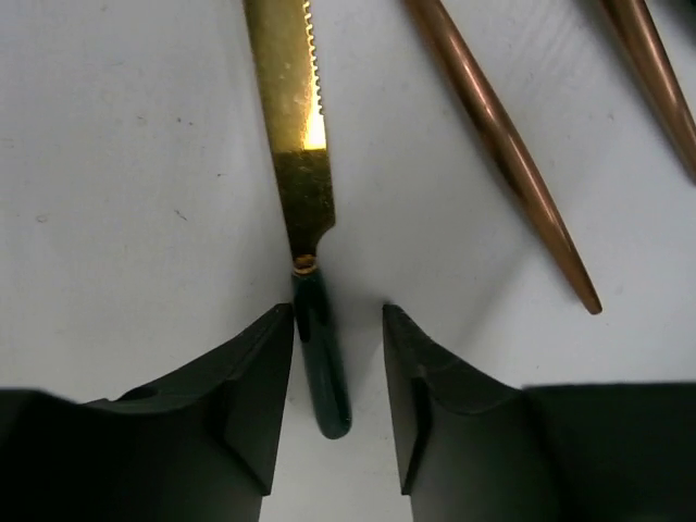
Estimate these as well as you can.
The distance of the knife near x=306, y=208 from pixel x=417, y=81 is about 4.6 cm.
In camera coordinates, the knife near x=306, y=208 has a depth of 12.6 cm.
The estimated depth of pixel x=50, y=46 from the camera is 10.4 cm.
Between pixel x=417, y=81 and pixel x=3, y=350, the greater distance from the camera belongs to pixel x=3, y=350.
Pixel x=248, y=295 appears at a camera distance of 14.5 cm.
